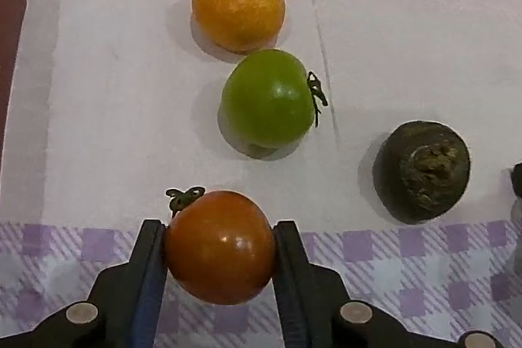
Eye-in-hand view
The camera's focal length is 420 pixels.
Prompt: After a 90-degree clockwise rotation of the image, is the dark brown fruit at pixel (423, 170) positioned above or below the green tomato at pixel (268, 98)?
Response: below

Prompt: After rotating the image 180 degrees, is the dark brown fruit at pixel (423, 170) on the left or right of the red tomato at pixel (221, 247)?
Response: left

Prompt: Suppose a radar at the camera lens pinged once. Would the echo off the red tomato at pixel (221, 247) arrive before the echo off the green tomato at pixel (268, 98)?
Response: yes

